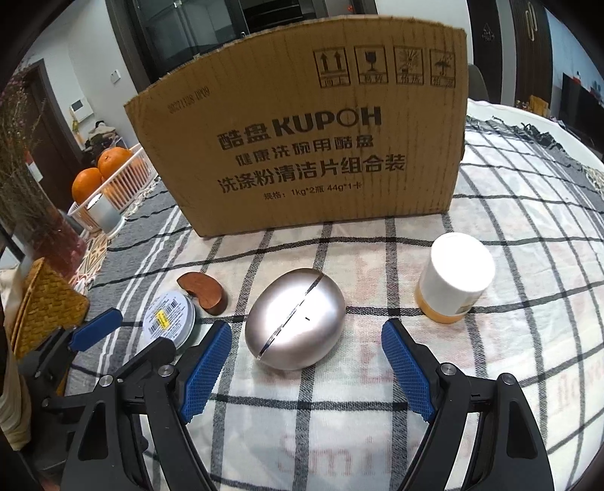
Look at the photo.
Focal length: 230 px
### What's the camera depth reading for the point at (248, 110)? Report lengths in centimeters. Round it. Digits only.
11

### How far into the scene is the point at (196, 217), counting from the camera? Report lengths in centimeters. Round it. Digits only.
19

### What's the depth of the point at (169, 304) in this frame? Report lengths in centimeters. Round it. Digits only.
15

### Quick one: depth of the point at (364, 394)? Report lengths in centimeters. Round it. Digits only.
11

